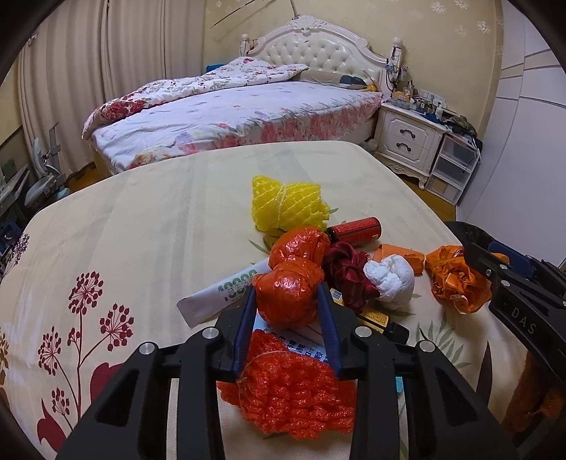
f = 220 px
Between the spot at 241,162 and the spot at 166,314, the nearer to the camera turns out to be the spot at 166,314.
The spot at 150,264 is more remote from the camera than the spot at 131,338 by 52 mm.
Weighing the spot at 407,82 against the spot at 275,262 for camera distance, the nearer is the spot at 275,262.
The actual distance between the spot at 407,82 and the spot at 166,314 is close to 2163 mm.
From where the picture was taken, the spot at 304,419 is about 66 mm away.
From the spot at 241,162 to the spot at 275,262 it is 219 mm.
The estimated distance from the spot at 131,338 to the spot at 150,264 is 76 mm.
